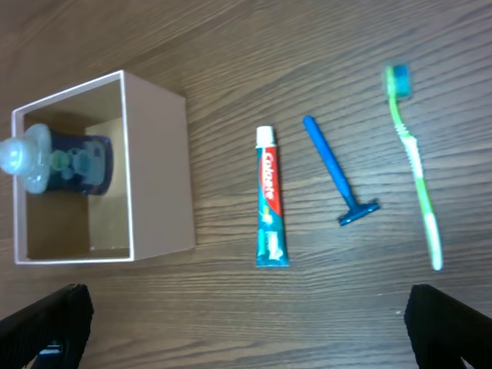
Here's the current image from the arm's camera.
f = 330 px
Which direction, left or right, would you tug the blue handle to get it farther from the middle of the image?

Right

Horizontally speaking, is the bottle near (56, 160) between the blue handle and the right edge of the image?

No

